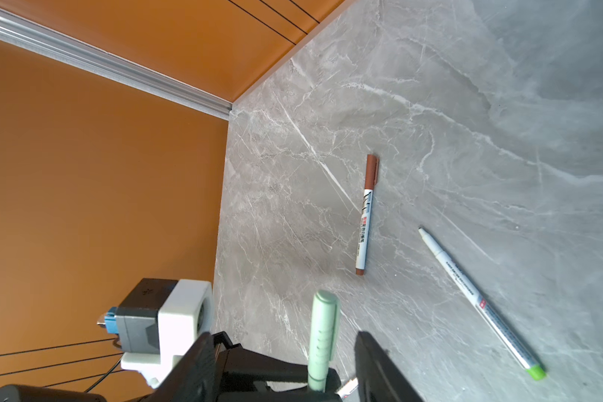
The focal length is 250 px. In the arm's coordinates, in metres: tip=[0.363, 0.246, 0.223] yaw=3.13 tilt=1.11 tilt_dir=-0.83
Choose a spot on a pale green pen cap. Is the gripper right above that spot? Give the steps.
Pale green pen cap: at (326, 302)
Going straight down, the gripper lands at: (479, 307)
Offset right in the picture ≈ -0.018 m
Offset up in the picture ≈ 0.011 m
Picture right, in the arm's axes = (cos(yaw), sin(yaw)) = (cos(3.13), sin(3.13)) = (-1.000, 0.012)
Picture up, in the arm's axes = (-sin(yaw), cos(yaw)) = (-0.012, -1.000)
Move = offset right × picture right + offset up × picture up = -0.018 × (-1.000, 0.012) + 0.011 × (-0.012, -1.000) = (0.018, -0.011) m
Goal = tip + move = (0.363, 0.246) + (0.018, -0.011) = (0.381, 0.235) m
Distance to move = √(0.018² + (-0.011)²) = 0.021 m
Lined up (within 0.02 m)? 0.021 ≥ 0.02, so no
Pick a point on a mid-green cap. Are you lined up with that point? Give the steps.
Mid-green cap: at (536, 372)
Going straight down, the gripper lands at: (479, 307)
Offset right in the picture ≈ 0.027 m
Offset up in the picture ≈ -0.038 m
Picture right, in the arm's axes = (cos(yaw), sin(yaw)) = (cos(3.13), sin(3.13)) = (-1.000, 0.012)
Picture up, in the arm's axes = (-sin(yaw), cos(yaw)) = (-0.012, -1.000)
Move = offset right × picture right + offset up × picture up = 0.027 × (-1.000, 0.012) + (-0.038) × (-0.012, -1.000) = (-0.027, 0.038) m
Goal = tip + move = (0.363, 0.246) + (-0.027, 0.038) = (0.336, 0.284) m
Distance to move = √((-0.027)² + 0.038²) = 0.047 m
Lined up (within 0.02 m)? 0.047 ≥ 0.02, so no
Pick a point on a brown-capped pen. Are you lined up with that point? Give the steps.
Brown-capped pen: at (373, 162)
Going straight down, the gripper lands at: (479, 307)
Offset right in the picture ≈ -0.086 m
Offset up in the picture ≈ 0.149 m
Picture right, in the arm's axes = (cos(yaw), sin(yaw)) = (cos(3.13), sin(3.13)) = (-1.000, 0.012)
Picture up, in the arm's axes = (-sin(yaw), cos(yaw)) = (-0.012, -1.000)
Move = offset right × picture right + offset up × picture up = -0.086 × (-1.000, 0.012) + 0.149 × (-0.012, -1.000) = (0.084, -0.150) m
Goal = tip + move = (0.363, 0.246) + (0.084, -0.150) = (0.447, 0.096) m
Distance to move = √(0.084² + (-0.150)²) = 0.172 m
Lined up (within 0.02 m)? 0.172 ≥ 0.02, so no
